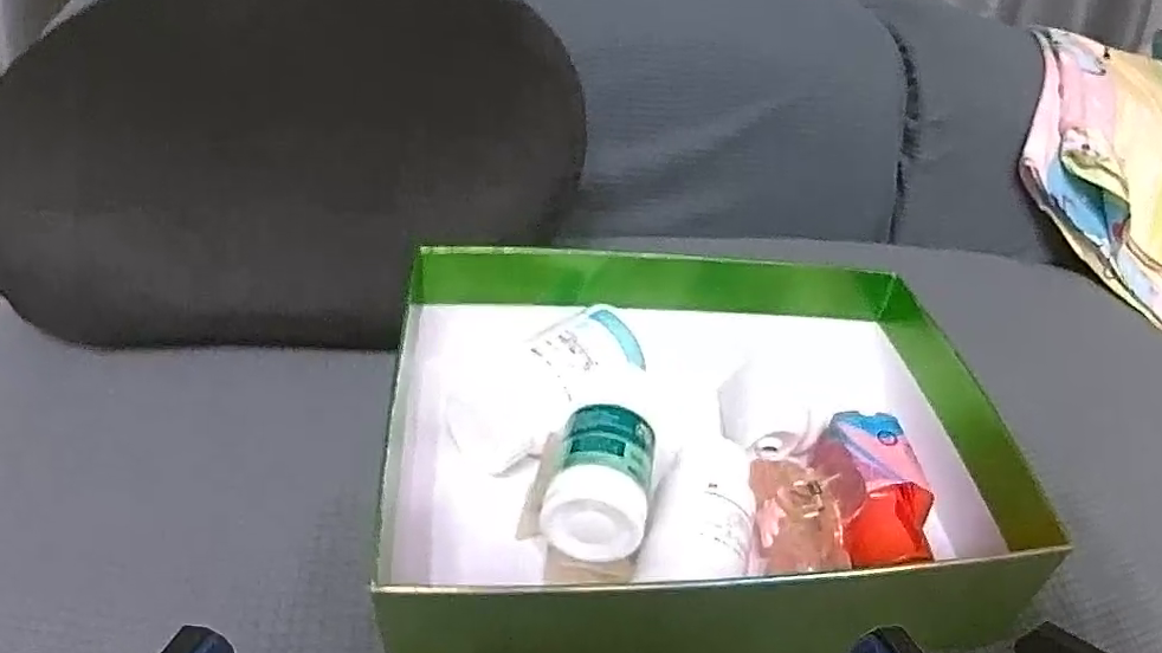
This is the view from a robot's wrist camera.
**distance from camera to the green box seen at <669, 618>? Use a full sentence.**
The estimated depth of the green box seen at <669, 618> from the camera is 23.5 cm.

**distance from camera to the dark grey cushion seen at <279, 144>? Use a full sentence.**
The estimated depth of the dark grey cushion seen at <279, 144> from the camera is 37.2 cm.

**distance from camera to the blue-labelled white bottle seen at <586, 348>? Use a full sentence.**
The estimated depth of the blue-labelled white bottle seen at <586, 348> from the camera is 34.2 cm.

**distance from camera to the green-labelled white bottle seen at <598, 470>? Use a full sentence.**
The estimated depth of the green-labelled white bottle seen at <598, 470> from the camera is 26.8 cm.

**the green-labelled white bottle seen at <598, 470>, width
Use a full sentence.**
The green-labelled white bottle seen at <598, 470> measures 3.8 cm across.

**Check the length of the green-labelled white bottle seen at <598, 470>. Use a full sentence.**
The longest measurement of the green-labelled white bottle seen at <598, 470> is around 6.4 cm.

